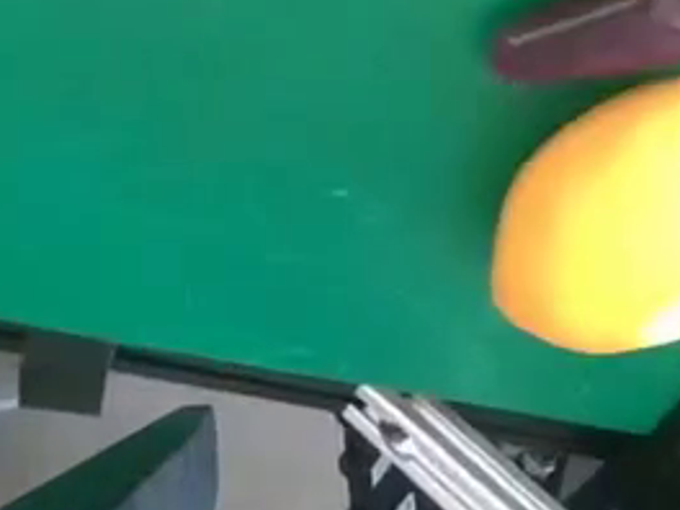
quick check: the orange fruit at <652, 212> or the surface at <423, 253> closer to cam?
the orange fruit at <652, 212>
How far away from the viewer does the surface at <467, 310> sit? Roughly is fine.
approx. 24 centimetres
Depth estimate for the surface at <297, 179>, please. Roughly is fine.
approx. 21 centimetres
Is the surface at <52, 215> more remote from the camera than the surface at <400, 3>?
yep
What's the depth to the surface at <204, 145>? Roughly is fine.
approx. 20 centimetres
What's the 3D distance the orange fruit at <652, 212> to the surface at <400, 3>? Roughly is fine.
approx. 7 centimetres
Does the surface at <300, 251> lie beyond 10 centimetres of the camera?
yep
